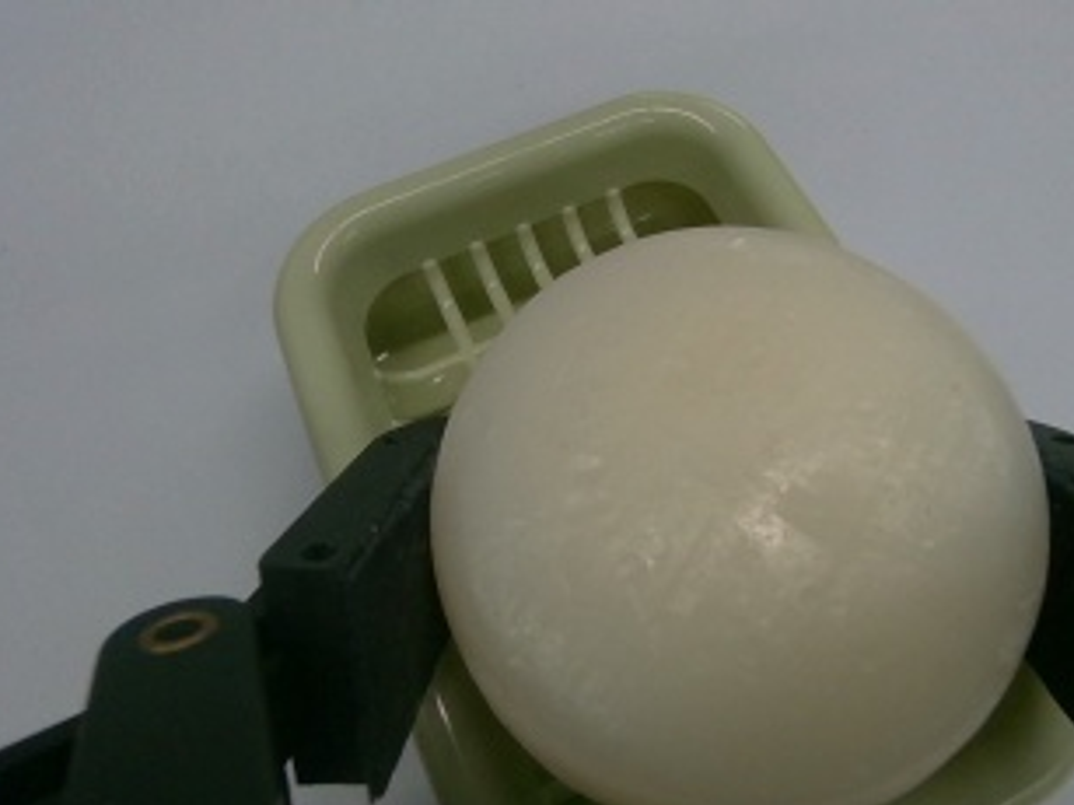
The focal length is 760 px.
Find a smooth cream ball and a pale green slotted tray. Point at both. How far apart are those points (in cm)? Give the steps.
Smooth cream ball: pixel (739, 498), depth ~ 6.7 cm
Pale green slotted tray: pixel (425, 257), depth ~ 12.9 cm
Gap in the image plane ~ 5.7 cm
Depth gap = 12.9 - 6.7 = 6.2 cm
Total distance = sqrt(gap in the image plane**2 + depth gap**2) = sqrt(5.7**2 + 6.2**2) = 8.4 cm
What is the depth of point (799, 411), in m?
0.070
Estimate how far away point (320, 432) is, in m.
0.107
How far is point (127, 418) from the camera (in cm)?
14.1
